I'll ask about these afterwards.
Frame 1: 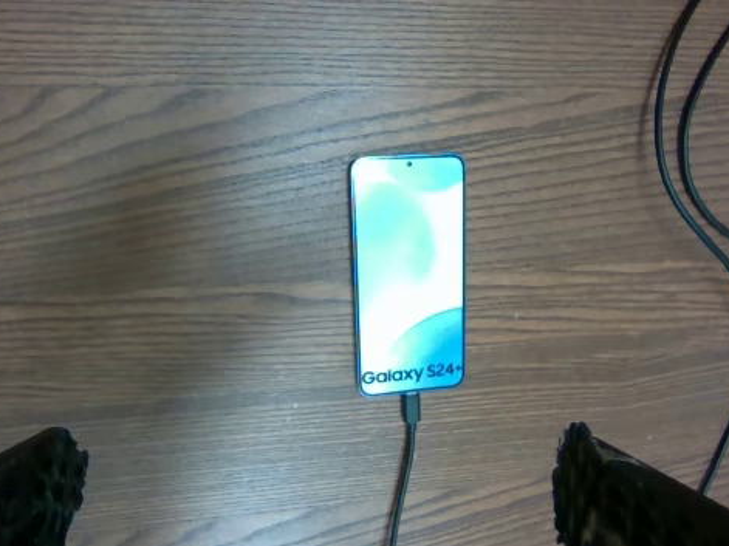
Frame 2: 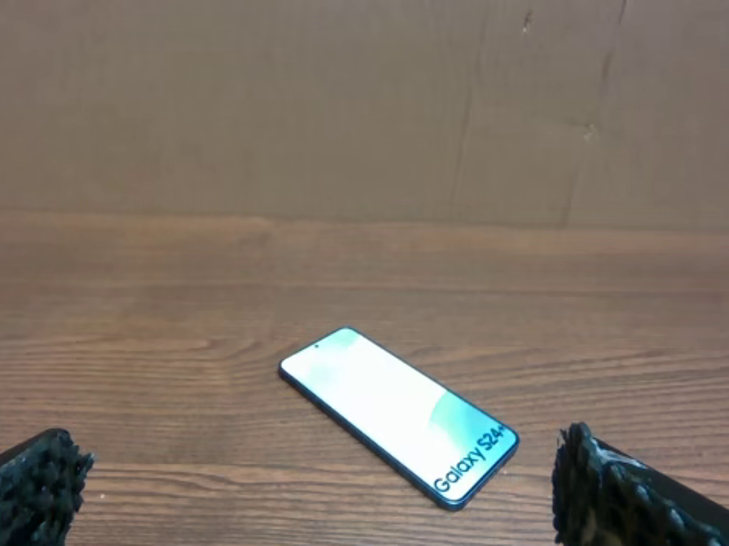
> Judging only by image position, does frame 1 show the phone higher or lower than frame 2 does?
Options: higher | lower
higher
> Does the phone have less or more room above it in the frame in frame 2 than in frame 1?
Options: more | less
more
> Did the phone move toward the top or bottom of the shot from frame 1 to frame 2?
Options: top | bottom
bottom
